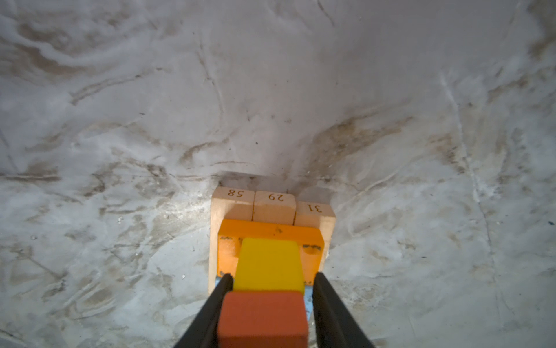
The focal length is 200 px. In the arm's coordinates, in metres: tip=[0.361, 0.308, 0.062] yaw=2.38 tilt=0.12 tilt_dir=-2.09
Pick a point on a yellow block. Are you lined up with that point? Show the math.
Yellow block: pixel (269, 262)
Going straight down, the gripper lands at: (273, 228)
Gap right in the image ≈ 0.000 m
Gap up in the image ≈ 0.015 m (measured parallel to the ground, though from here the point appears below the landing spot)
Image right, in the arm's axes = (cos(yaw), sin(yaw)) = (cos(2.38), sin(2.38)) = (-0.724, 0.690)
Image up, in the arm's axes = (-sin(yaw), cos(yaw)) = (-0.690, -0.724)
Move = gap right × image right + gap up × image up = 0.000 × (-0.724, 0.690) + 0.015 × (-0.690, -0.724) = (-0.010, -0.011) m
Goal = tip + move = (0.361, 0.308) + (-0.010, -0.011) = (0.351, 0.297) m
Length of the move = √((-0.010)² + (-0.011)²) = 0.015 m
Lined up (within 0.02 m)? 0.015 < 0.02, so yes
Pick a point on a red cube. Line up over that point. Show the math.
Red cube: pixel (264, 319)
Going straight down, the gripper lands at: (273, 228)
Gap right in the image ≈ -0.002 m
Gap up in the image ≈ 0.015 m (measured parallel to the ground, though from here the point appears below the landing spot)
Image right, in the arm's axes = (cos(yaw), sin(yaw)) = (cos(2.38), sin(2.38)) = (-0.724, 0.690)
Image up, in the arm's axes = (-sin(yaw), cos(yaw)) = (-0.690, -0.724)
Move = gap right × image right + gap up × image up = -0.002 × (-0.724, 0.690) + 0.015 × (-0.690, -0.724) = (-0.009, -0.012) m
Goal = tip + move = (0.361, 0.308) + (-0.009, -0.012) = (0.352, 0.296) m
Length of the move = √((-0.009)² + (-0.012)²) = 0.015 m
Lined up already (within 0.02 m)? 0.015 < 0.02, so yes
